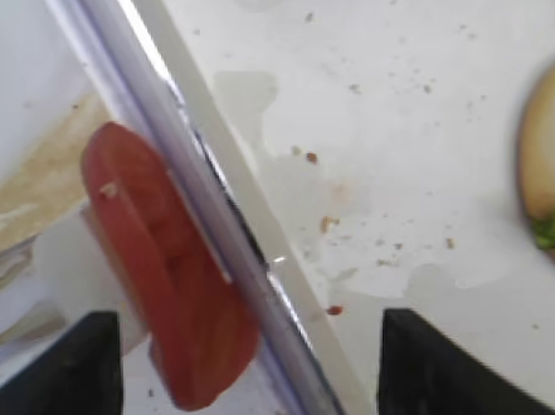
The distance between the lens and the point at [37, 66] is 19.7 cm.
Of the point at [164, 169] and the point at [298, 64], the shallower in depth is the point at [164, 169].
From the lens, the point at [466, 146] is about 21.2 cm away.
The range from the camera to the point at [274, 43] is 20.2 cm.
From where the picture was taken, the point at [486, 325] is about 22.4 cm away.
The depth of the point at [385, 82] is 20.7 cm.
